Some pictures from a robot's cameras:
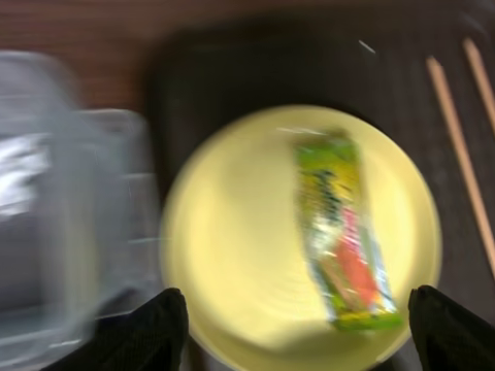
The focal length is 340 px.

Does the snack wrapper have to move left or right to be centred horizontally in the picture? left
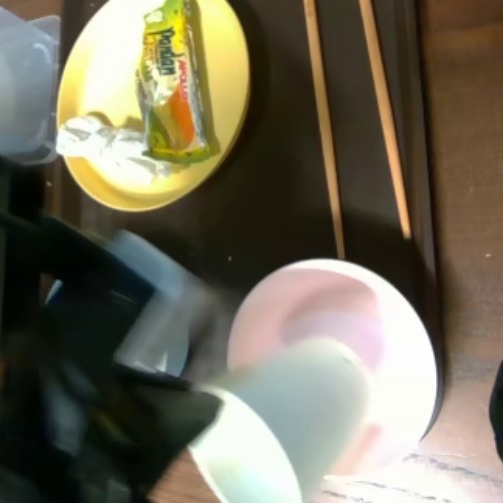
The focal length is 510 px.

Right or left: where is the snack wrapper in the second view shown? left
